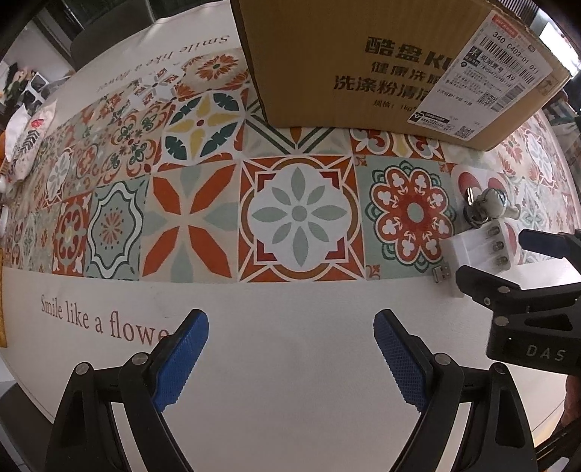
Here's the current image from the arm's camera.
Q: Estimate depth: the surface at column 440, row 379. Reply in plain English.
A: The depth is 5.3 cm.
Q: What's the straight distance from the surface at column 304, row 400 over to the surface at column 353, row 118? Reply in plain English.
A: About 21.5 cm.
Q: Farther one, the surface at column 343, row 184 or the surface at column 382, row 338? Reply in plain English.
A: The more distant is the surface at column 343, row 184.
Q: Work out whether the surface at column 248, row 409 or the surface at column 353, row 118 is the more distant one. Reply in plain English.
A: Farther: the surface at column 353, row 118
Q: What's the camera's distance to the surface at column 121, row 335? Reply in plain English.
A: Roughly 15.3 cm from the viewpoint.
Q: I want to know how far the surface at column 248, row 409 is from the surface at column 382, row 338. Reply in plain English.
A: ~11.7 cm
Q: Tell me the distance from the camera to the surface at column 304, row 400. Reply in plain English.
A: Close to 13.5 cm.
